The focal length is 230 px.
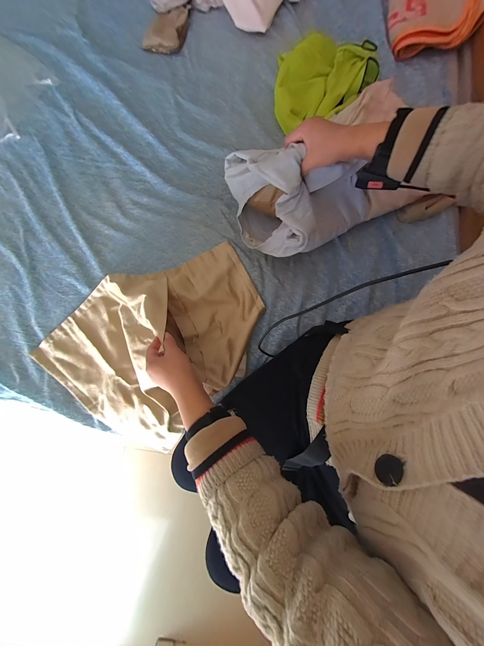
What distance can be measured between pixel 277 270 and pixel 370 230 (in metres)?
0.28

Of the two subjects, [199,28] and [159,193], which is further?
[199,28]

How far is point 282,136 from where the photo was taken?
0.68m

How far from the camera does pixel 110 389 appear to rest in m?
0.55

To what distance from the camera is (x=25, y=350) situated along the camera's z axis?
0.57 m

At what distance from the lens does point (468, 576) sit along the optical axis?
0.13 meters

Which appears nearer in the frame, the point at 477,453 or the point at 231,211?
the point at 477,453

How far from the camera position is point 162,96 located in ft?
2.25

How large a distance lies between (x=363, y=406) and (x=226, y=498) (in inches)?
6.87

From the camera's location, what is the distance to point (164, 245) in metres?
0.62

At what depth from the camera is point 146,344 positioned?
51.7cm

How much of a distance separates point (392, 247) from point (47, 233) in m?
0.91

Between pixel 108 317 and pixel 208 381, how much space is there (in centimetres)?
31.9

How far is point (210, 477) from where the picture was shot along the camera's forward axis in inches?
10.39

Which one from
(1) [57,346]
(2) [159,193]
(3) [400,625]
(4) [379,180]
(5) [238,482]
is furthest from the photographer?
(2) [159,193]

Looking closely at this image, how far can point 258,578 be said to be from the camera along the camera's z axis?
202 mm

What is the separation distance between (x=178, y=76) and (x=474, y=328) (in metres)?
0.98

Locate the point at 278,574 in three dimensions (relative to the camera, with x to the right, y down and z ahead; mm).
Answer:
(32, 217, 201)

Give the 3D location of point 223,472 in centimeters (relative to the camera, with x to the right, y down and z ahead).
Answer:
(-2.1, 16.9, 26.2)

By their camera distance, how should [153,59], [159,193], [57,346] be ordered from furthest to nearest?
[153,59], [159,193], [57,346]

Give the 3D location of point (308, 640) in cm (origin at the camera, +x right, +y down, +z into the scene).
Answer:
(4.9, 23.2, 17.1)

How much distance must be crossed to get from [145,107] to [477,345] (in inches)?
37.09

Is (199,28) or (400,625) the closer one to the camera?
(400,625)
